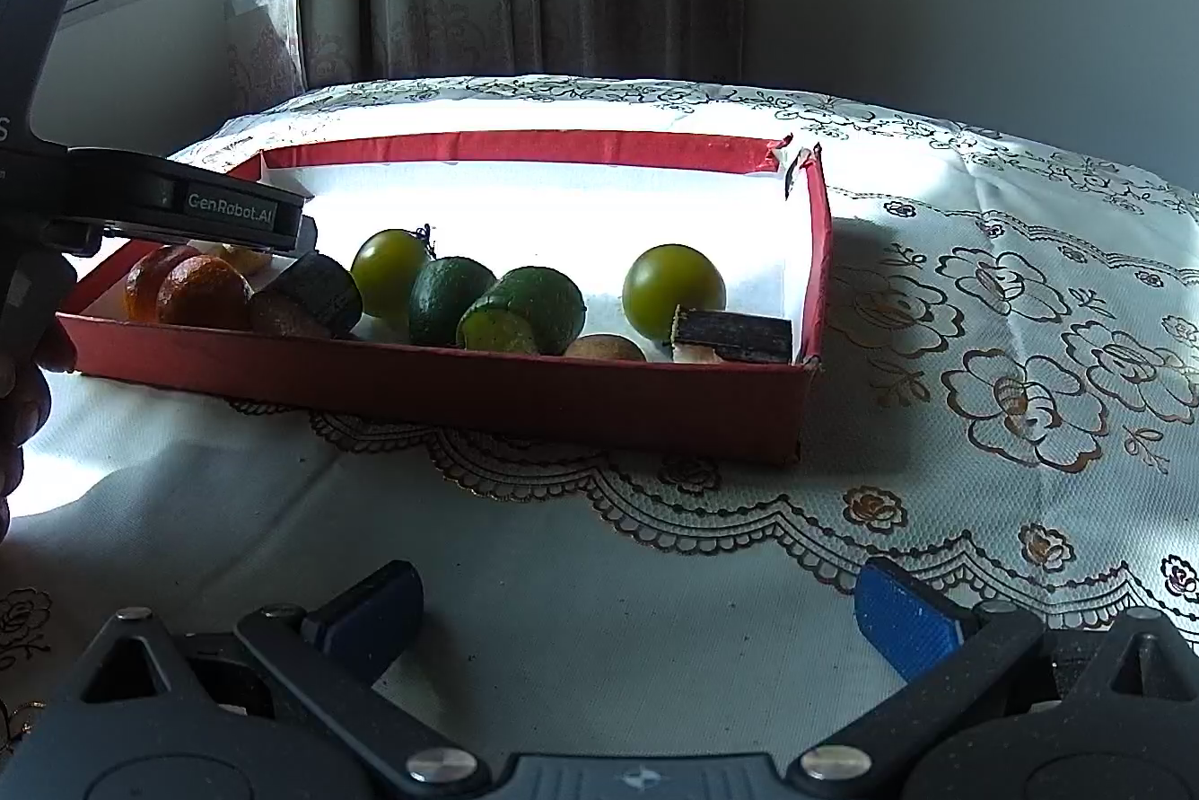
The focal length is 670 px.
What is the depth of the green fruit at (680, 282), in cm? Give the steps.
True span ≈ 3.3 cm
Endpoints: (625, 315), (712, 263)
Apparent span = √((712 − 625)² + (315 − 263)²) = 101 px
Distance = focal length × true span ÷ apparent span = 670 × 3.3 ÷ 101 = 21.9 cm
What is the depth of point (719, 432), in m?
0.182
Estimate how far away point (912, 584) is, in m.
0.111
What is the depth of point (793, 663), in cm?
14.0
